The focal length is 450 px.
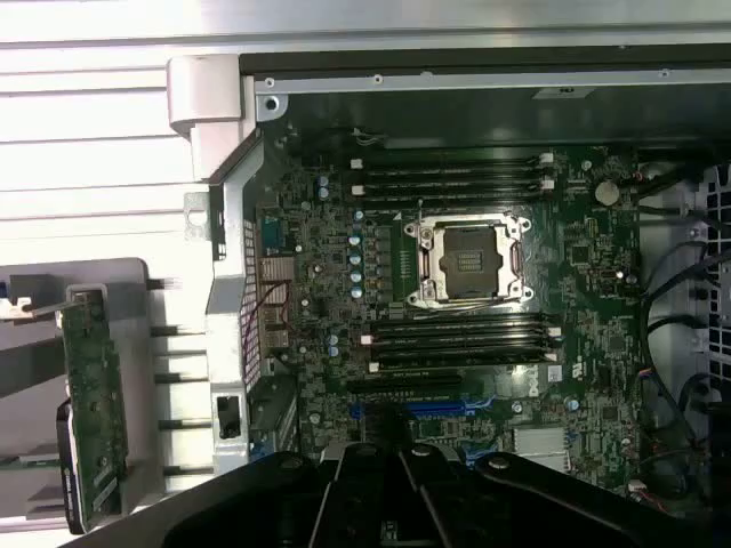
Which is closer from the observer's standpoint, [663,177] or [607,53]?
[607,53]

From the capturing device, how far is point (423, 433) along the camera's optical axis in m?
0.36

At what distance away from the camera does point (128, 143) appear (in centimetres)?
36.8

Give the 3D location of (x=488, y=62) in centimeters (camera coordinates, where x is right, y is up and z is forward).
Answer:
(5.8, 10.1, 20.9)

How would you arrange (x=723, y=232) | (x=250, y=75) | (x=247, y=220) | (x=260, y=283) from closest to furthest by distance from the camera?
(x=250, y=75), (x=247, y=220), (x=260, y=283), (x=723, y=232)

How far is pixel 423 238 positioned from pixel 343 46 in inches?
6.79

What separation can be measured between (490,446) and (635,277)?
0.18m

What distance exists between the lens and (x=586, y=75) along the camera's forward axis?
0.21 metres

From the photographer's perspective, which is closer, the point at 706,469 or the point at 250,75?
the point at 250,75

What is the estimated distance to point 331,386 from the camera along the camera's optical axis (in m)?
0.36

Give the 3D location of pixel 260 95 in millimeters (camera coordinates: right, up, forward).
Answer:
(-48, 85, 207)

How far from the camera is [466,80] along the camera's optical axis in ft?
0.69

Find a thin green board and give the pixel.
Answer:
(94,411)

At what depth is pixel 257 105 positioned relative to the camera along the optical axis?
208 millimetres

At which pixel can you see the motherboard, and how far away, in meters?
[583, 263], 0.364 meters

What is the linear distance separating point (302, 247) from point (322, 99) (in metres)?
0.15

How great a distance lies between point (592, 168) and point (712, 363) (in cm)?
19.5

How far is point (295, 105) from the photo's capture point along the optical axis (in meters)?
0.22

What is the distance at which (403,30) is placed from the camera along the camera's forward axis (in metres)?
0.37
